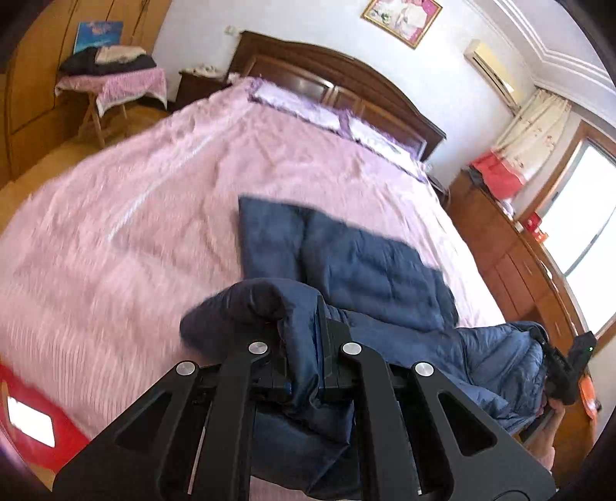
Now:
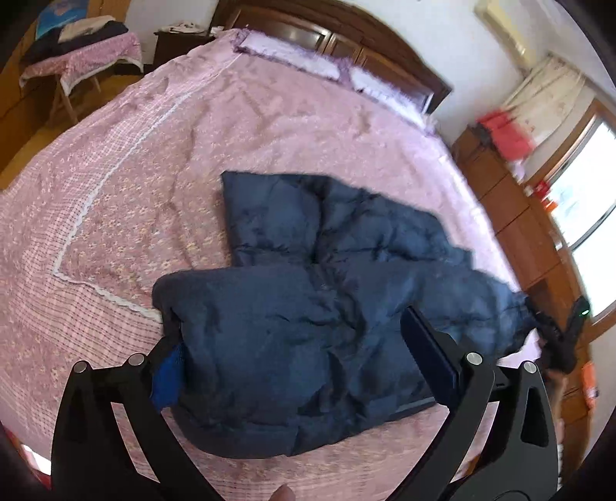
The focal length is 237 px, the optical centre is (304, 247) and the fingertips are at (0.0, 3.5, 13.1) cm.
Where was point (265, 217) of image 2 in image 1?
[267, 228]
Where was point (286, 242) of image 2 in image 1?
[279, 245]
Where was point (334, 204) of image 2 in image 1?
[316, 227]
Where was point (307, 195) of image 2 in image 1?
[297, 218]
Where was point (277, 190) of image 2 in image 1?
[276, 211]
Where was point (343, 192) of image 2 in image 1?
[324, 219]
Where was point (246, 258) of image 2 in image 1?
[251, 253]
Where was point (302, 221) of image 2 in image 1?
[292, 234]
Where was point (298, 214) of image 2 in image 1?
[290, 228]
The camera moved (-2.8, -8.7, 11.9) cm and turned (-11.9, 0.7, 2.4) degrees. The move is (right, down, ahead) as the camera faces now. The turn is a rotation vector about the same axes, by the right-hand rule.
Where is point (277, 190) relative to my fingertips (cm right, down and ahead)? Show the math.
In image 1: (276, 211)
Lens distortion: small
With the camera's turn undone = (276, 211) rotated by (11.9, -0.7, -2.4) degrees = (269, 159)
Disparity in y = 159 − 190 = -31 px
Pixels from centre = 159 − 247 = -88 px
Depth = (focal length × move down − pixels from centre × move ahead) ÷ disparity = (237 × (-8.7) − (-88) × 11.9) ÷ (-31) = (-2061.9 − (-1047.2)) ÷ (-31) = -1014.7 ÷ (-31) = 32.7 cm
Right of the camera ≈ -3.9 cm
Down from the camera ≈ -8.1 cm
From the fingertips = (right, down, depth) − fingertips = (-3.9, -8.1, 32.7) − (0.0, 3.5, 13.1) = (-3.9, -11.6, 19.6) cm
Would closing now pinch that exact spot? no
